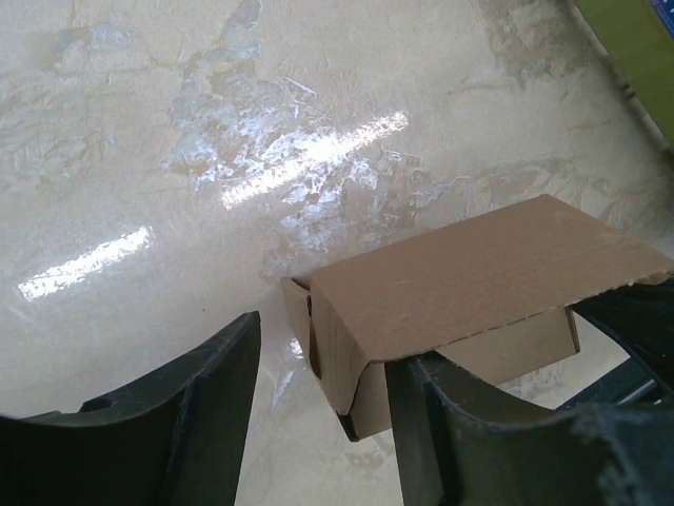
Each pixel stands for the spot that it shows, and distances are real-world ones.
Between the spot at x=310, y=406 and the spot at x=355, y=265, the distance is 13.7 centimeters.
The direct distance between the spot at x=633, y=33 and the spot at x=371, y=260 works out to 23.2 centimeters.
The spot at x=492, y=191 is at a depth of 28.0 centimeters.
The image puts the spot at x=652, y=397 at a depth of 31.6 centimeters.
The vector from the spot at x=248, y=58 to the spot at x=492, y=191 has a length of 17.9 centimeters.
